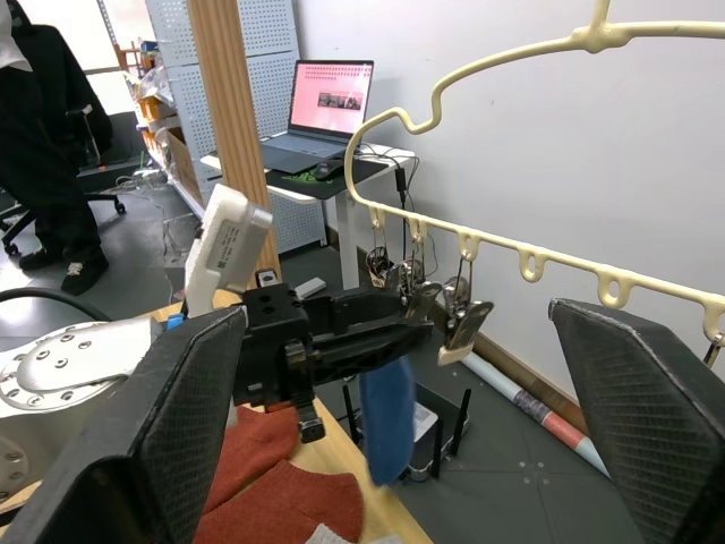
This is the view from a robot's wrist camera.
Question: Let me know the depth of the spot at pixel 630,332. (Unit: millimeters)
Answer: approximately 78 mm

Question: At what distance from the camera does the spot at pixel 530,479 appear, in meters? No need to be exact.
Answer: approximately 1.01 m

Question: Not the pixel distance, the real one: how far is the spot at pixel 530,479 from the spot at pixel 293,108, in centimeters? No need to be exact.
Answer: approximately 131 cm

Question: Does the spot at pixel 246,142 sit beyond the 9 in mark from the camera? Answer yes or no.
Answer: yes

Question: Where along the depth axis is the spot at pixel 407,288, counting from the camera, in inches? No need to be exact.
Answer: approximately 9 in

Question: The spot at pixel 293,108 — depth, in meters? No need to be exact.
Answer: approximately 1.51 m

